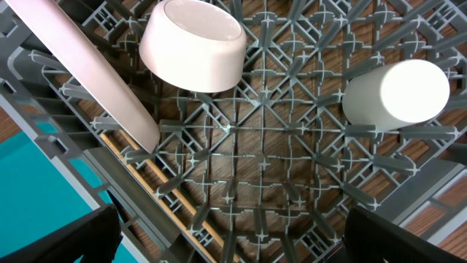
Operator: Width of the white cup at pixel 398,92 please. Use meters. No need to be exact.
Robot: Maybe 0.06 m.
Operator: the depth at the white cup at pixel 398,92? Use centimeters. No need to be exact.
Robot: The camera is 21 cm from the white cup at pixel 398,92.
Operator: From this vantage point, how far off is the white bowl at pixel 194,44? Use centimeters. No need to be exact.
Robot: It's about 22 cm away.
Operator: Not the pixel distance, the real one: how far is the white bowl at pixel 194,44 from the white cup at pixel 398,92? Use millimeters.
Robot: They're about 190 mm apart.
